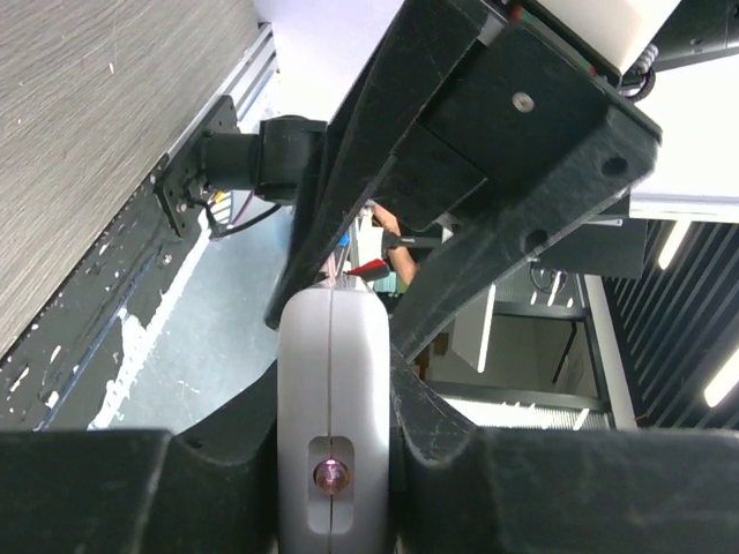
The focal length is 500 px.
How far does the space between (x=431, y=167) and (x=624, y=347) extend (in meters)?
4.88

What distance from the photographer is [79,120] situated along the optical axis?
36.1 cm

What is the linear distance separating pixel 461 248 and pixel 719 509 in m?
0.15

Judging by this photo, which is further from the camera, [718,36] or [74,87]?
[74,87]

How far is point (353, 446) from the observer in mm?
68

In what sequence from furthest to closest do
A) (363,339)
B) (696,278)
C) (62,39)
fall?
1. (696,278)
2. (62,39)
3. (363,339)

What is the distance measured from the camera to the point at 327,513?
0.221 feet

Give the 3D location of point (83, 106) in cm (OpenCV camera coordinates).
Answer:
(-21.7, -12.9, 36.6)

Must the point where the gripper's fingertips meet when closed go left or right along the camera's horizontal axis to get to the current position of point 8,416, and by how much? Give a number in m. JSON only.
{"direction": "left", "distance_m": 0.227}

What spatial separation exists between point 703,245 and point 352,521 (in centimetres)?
430.9

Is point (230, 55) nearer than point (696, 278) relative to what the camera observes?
Yes

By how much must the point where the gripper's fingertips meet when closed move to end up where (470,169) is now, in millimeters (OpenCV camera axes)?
(47, -59, 37)

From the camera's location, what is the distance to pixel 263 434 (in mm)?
73

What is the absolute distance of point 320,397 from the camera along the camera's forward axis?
0.224ft

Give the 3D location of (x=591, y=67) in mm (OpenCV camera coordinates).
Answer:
(66, -63, 151)

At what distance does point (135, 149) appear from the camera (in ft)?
1.43

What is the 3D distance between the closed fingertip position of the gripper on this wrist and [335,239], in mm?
35

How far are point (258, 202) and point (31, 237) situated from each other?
415 millimetres

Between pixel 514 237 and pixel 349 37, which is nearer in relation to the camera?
pixel 514 237

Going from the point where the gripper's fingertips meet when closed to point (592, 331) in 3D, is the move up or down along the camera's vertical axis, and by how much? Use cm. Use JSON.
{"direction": "down", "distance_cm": 50.7}

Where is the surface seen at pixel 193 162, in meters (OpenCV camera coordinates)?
(-0.188, -0.122, 0.522)

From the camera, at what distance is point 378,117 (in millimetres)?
155

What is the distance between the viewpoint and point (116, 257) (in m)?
0.42

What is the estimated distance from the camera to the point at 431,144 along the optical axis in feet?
0.60

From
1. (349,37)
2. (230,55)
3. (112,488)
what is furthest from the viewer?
(349,37)

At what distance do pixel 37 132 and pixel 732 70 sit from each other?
0.85 meters

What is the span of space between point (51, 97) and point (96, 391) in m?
0.23
